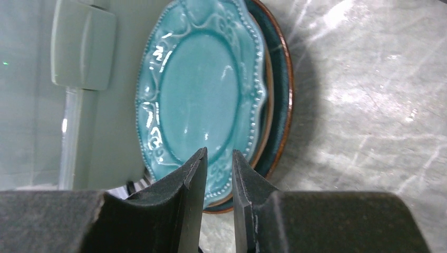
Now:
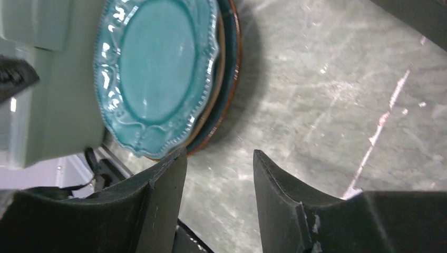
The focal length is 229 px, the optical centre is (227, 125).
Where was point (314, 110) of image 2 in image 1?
[398, 171]
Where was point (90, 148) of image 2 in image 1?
[131, 182]
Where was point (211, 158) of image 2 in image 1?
hidden
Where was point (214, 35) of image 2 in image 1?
[261, 76]
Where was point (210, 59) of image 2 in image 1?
[256, 105]
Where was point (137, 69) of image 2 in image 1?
[176, 107]
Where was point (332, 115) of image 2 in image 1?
[427, 181]
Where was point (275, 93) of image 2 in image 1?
[337, 142]
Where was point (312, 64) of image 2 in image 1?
[392, 109]
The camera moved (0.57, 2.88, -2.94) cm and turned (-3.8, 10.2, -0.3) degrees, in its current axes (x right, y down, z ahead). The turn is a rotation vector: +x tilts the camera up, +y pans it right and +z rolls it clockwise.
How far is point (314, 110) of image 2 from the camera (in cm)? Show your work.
Same point in image 1: (398, 171)
Lens distortion: small
Without the rotation = (398, 171) rotated by (3.8, -10.2, 0.3) degrees = (340, 152)
Shift in y = 152 − 110 = 42 px
Pixels from centre = 152 − 125 = 27 px
Depth = (focal length × move down − pixels from centre × move ahead) / shift = (229 × 2.88 − 27 × (-2.94)) / 42 = (659.52 − (-79.38)) / 42 = 738.9 / 42 = 17.6 cm
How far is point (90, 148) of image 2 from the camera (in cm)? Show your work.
Same point in image 1: (131, 182)
Lens distortion: small
Without the rotation = (131, 182) rotated by (3.8, -10.2, 0.3) degrees = (80, 170)
Shift in y = 170 − 148 = 22 px
Pixels from centre = 170 − 125 = 45 px
Depth = (focal length × move down − pixels from centre × move ahead) / shift = (229 × 2.88 − 45 × (-2.94)) / 22 = (659.52 − (-132.3)) / 22 = 791.82 / 22 = 36.0 cm
